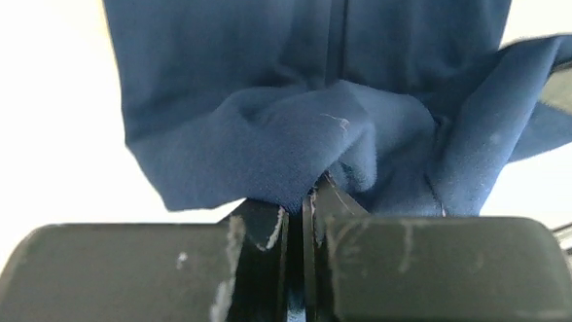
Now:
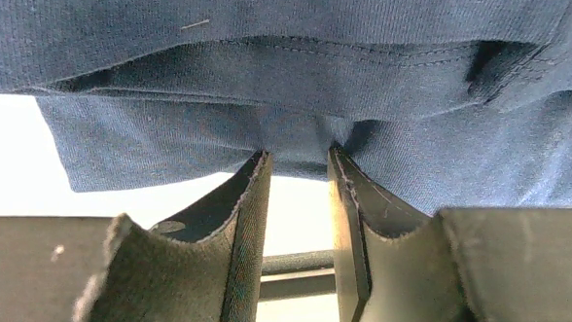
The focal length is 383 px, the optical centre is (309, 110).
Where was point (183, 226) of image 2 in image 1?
on the gripper
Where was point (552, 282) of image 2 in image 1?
on the gripper
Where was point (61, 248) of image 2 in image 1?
on the gripper
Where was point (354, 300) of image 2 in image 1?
on the gripper
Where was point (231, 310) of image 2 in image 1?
on the gripper
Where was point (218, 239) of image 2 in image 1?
on the gripper
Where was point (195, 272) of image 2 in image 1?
on the gripper
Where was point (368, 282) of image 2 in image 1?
on the gripper
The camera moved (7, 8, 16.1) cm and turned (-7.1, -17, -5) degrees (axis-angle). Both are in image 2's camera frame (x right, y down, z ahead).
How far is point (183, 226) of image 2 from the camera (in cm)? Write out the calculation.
Same point in image 1: it moves with the camera, so can't triangulate
Depth ≈ 7.7 cm
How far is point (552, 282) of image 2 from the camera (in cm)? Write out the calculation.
Same point in image 1: it moves with the camera, so can't triangulate
Depth ≈ 3.1 cm
